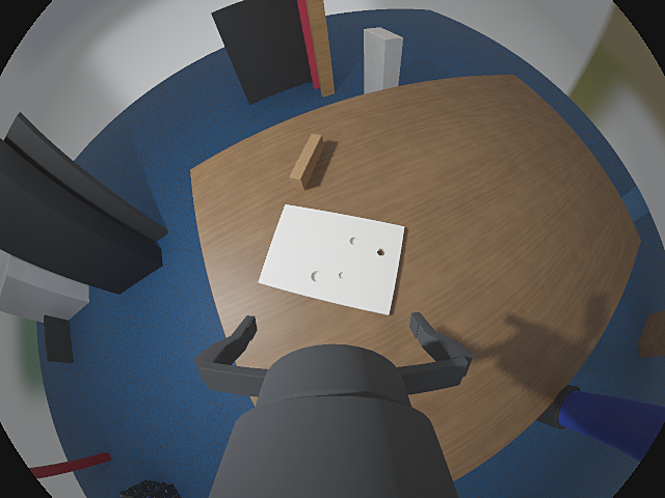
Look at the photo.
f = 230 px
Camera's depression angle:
70 deg
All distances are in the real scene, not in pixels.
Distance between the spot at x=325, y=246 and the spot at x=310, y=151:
177 mm
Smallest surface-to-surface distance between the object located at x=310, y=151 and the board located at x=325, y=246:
38 mm
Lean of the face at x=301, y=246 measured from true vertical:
90 deg
